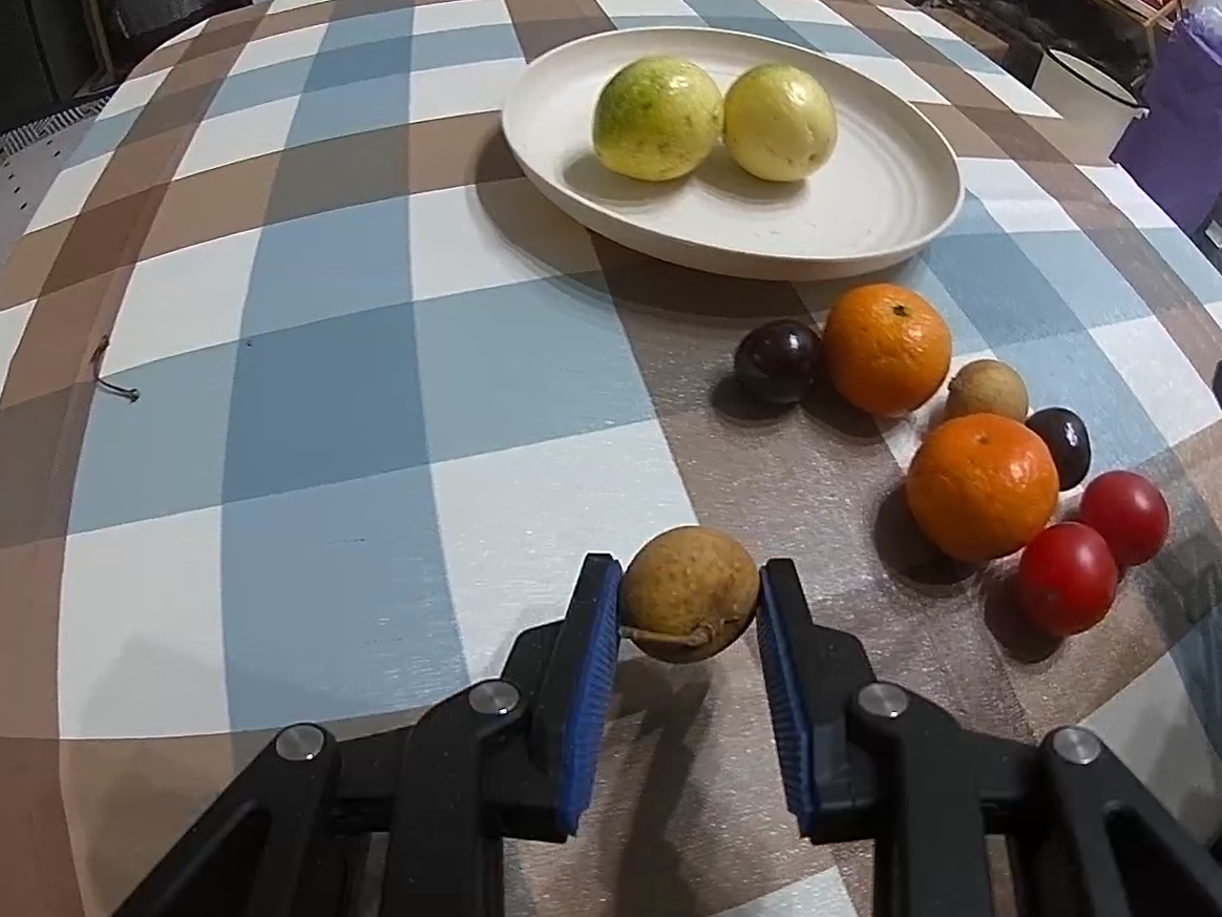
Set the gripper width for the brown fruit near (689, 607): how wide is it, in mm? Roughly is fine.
25
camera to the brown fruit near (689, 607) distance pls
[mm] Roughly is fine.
107
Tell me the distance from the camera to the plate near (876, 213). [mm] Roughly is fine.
257
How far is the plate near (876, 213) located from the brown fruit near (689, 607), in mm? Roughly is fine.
206
